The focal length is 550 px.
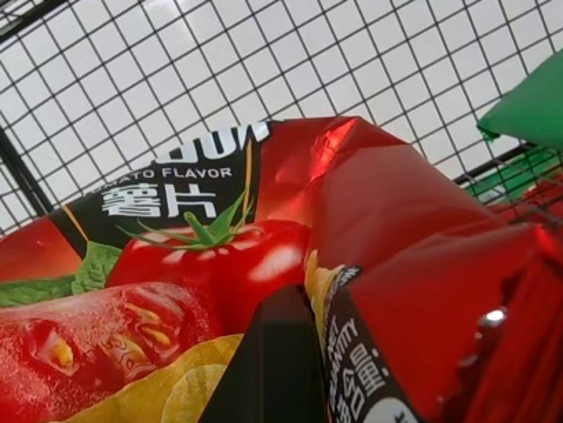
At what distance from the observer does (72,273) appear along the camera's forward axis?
0.114 metres

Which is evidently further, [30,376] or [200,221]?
[200,221]

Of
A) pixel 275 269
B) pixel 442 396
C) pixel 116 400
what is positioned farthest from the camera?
pixel 275 269

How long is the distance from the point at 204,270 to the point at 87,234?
1.16 inches

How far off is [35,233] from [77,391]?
55 millimetres

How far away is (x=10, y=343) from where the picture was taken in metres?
0.087

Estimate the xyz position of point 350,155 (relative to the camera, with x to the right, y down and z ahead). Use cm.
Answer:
(1.5, -1.2, 12.2)

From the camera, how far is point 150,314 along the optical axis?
0.098 meters

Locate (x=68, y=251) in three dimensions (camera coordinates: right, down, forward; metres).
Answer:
(-0.047, 0.009, 0.119)

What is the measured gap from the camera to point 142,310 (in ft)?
0.322

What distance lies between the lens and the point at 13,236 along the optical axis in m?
0.123

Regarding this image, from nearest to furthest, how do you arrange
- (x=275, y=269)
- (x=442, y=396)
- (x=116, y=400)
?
(x=442, y=396)
(x=116, y=400)
(x=275, y=269)

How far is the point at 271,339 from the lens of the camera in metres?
0.075

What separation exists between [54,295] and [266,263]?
0.145 feet

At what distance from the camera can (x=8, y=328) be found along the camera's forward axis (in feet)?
0.295

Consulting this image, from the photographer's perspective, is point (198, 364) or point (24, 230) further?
point (24, 230)

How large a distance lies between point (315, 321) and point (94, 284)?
0.180ft

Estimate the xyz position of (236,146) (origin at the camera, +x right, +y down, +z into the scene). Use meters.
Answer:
(-0.011, -0.015, 0.133)

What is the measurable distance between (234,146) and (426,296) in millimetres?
86

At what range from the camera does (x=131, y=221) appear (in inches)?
4.86

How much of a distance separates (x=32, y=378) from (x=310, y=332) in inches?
1.75

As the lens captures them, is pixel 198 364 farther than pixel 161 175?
No

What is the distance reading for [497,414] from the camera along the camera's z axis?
0.044 meters
